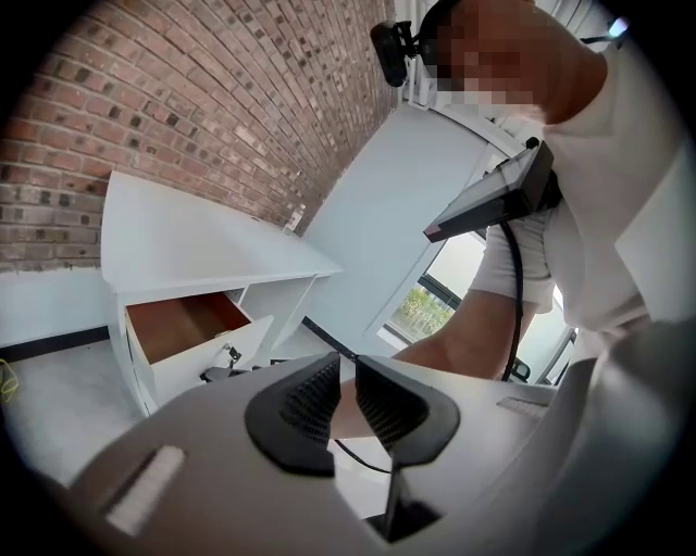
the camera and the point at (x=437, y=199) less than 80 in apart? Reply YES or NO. YES.
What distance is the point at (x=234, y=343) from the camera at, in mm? Estimated at 311 mm.
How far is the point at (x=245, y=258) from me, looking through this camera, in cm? 40.4 cm from the camera.
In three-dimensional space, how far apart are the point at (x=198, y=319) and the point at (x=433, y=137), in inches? Estimated: 88.3 in.
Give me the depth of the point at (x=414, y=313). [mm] It's roughly 1832 mm from the lens.
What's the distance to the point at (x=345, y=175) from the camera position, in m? About 1.503 m.
